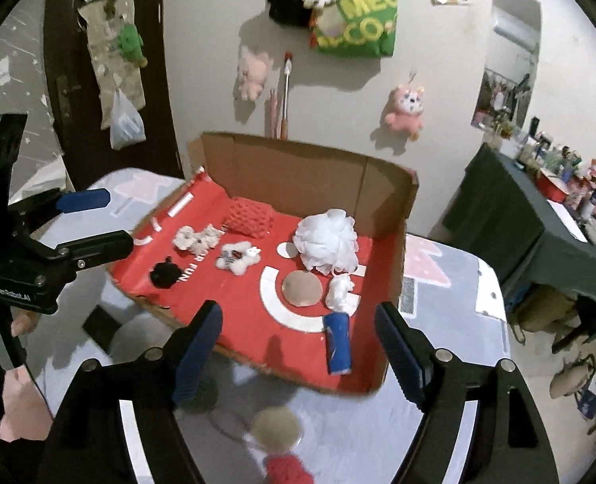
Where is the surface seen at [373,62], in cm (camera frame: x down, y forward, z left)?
(-79.3, 83.7, -33.7)

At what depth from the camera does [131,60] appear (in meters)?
0.796

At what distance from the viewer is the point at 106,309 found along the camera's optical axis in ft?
0.894

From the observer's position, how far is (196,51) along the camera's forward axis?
997 mm

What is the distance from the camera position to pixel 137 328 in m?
0.145

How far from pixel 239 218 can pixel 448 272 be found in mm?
345

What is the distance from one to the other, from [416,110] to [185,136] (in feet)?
4.651

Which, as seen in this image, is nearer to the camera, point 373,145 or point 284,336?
point 284,336

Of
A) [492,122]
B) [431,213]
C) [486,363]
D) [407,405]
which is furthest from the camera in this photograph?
[431,213]

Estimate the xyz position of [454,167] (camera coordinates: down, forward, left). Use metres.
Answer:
(-0.377, 1.021, -0.796)

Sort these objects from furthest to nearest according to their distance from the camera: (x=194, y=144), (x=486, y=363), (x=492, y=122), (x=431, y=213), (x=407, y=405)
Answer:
(x=431, y=213) > (x=492, y=122) > (x=194, y=144) > (x=486, y=363) > (x=407, y=405)

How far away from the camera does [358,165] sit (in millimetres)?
323

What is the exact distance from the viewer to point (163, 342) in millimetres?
141

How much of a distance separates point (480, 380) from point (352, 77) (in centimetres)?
119.2

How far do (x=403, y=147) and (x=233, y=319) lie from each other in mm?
1135

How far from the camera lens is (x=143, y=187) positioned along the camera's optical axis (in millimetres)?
489

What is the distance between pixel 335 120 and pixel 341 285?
104.0 cm

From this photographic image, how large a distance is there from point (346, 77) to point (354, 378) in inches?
45.40

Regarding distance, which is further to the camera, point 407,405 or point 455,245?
point 455,245

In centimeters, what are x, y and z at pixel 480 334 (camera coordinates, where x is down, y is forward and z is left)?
(13.5, 26.7, -26.8)

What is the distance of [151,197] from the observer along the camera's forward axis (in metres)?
0.461

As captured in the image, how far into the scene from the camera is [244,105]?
1184 millimetres

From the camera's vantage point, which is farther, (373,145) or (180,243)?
(373,145)
